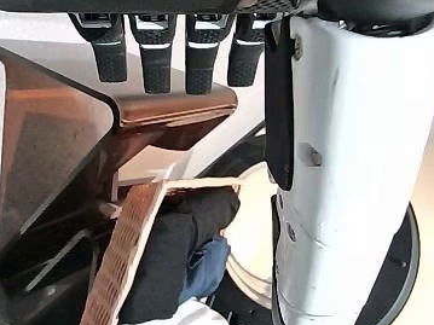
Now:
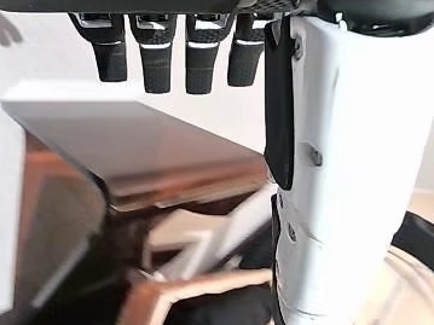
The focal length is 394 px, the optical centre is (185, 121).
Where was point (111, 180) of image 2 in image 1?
[118, 102]
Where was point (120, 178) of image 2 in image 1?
[124, 101]
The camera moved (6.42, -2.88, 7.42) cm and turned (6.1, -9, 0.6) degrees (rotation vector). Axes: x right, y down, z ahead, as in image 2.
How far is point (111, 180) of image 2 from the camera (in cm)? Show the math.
Match in image 1: (118, 102)
Lens distortion: small
With the camera's turn undone = (118, 102) rotated by (-6.1, 9, -0.6) degrees = (181, 144)
Parallax in x = 181 - 111 = 70 px
Pixels from centre = 181 - 185 = -4 px
Depth = (focal length * move right - pixels from centre * move ahead) / parallax = (394 * 6.42 - (-4) * 7.42) / 70 = (2529.48 - (-29.68)) / 70 = 2559.16 / 70 = 36.6 cm
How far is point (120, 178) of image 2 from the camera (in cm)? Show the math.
Match in image 1: (124, 101)
Lens distortion: small
With the camera's turn undone = (124, 101) rotated by (-6.1, 9, -0.6) degrees = (186, 143)
Parallax in x = 186 - 120 = 66 px
Pixels from centre = 186 - 185 = 1 px
Depth = (focal length * move right - pixels from centre * move ahead) / parallax = (394 * 6.42 - 1 * 7.42) / 66 = (2529.48 - 7.42) / 66 = 2522.06 / 66 = 38.2 cm
